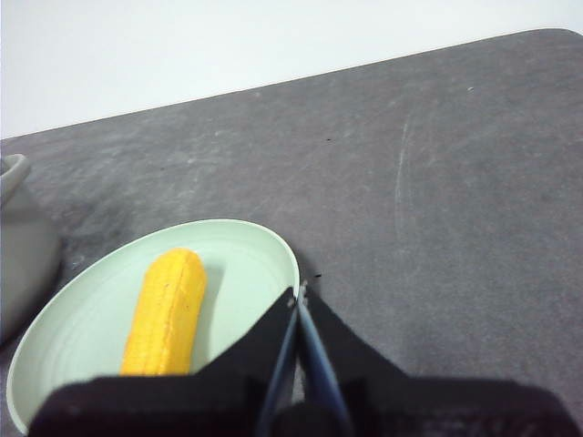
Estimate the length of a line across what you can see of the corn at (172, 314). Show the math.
Actual size: about 4.2 cm
Endpoints: (135, 307), (198, 320)
Size in pixels = sqrt((198 - 135)^2 + (320 - 307)^2) = 64 px
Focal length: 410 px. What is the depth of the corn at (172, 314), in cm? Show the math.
Depth = focal length * actual size / size in pixels = 410 * 4.2 / 64 = 26.9 cm
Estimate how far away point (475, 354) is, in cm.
23.2
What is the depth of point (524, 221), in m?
0.310
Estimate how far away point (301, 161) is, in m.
0.477
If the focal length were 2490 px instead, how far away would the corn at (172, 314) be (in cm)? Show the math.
Depth = focal length * actual size / size in pixels = 2490 * 4.2 / 64 = 163.4 cm
